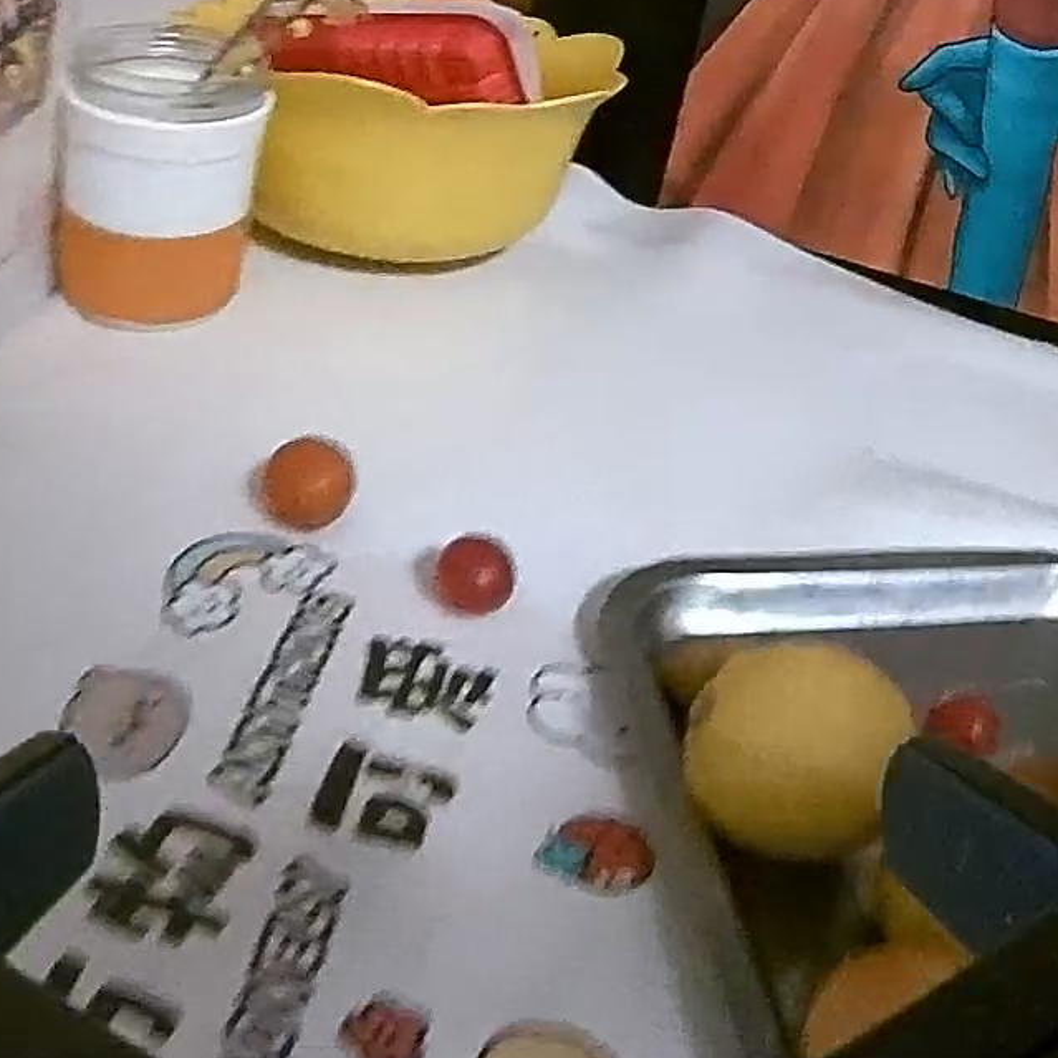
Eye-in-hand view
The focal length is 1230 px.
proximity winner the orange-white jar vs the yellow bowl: The orange-white jar.
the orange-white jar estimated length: 4.6 inches.
